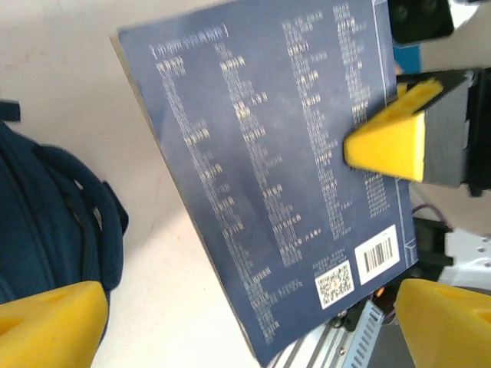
(1) Check whether the width of the QR code at (334, 285) is under 0.049 meters. (yes/no)
Solution: yes
(2) which is nearer, the QR code at (334, 285) or the book at (253, 88)
Solution: the book
(3) The book at (253, 88) from the bag at (64, 220), distance?
Solution: about 0.208 meters
